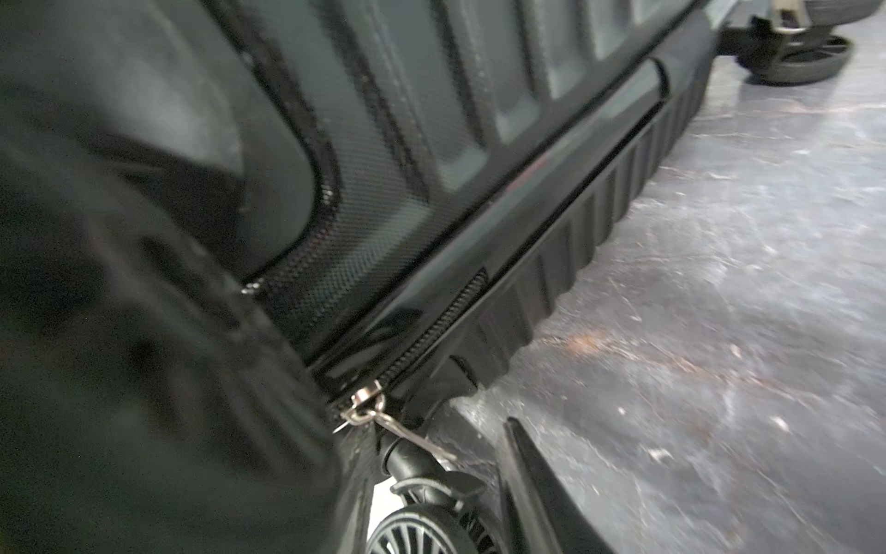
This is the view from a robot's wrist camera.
Projected onto the approach axis, the distance from the fingertips to the small wheel at (795, 70) comes to 18.8 centimeters.
Aiming the tool tip at the small wheel at (795, 70) without moving forward requires 24.6 centimeters right and 10.7 centimeters up.
